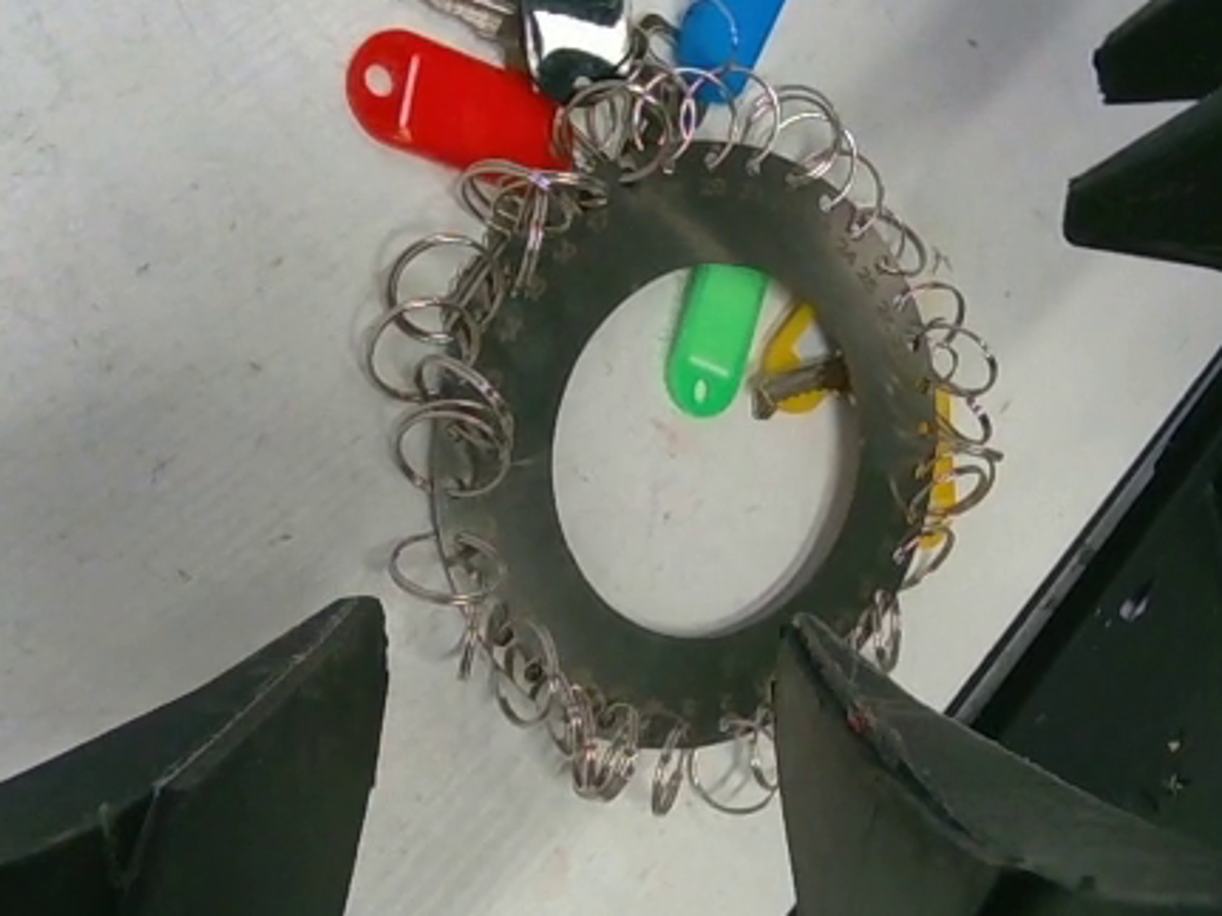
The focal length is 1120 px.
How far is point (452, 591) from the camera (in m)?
0.230
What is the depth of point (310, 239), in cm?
20.8
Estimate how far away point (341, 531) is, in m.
0.216
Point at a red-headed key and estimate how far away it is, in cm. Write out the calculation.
Pixel: (432, 100)
Edge pixels: (351, 69), (554, 149)
Span in the image = √((554 − 351)² + (149 − 69)²) = 218 px
True span ≈ 4.3 cm
Distance = focal length × true span ÷ span in the image = 1120 × 4.3 ÷ 218 = 22.1 cm
